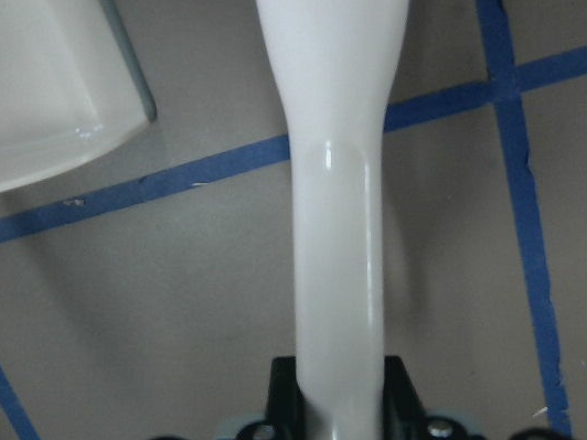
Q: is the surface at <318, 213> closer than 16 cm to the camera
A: yes
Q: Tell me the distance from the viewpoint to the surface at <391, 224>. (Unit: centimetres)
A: 20.2
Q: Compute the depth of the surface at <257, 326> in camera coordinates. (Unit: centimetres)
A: 22.0
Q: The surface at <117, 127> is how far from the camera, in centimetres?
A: 19.2
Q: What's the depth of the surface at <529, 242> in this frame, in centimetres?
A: 20.2
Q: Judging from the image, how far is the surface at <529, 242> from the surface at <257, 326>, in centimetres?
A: 11.6
